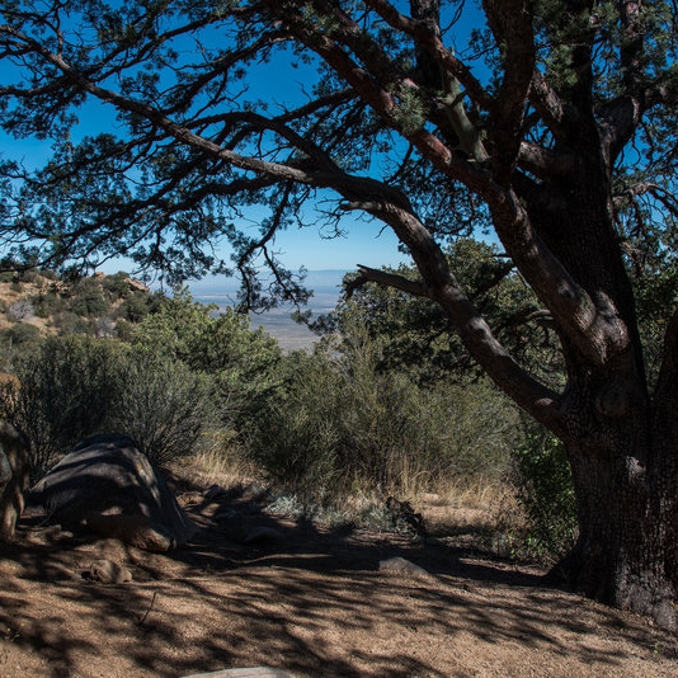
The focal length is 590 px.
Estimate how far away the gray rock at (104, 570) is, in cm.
432.8
